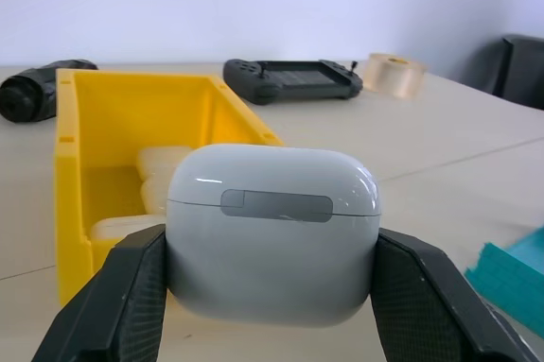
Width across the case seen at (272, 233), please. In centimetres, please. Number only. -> 4.9
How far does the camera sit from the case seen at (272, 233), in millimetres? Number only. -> 85
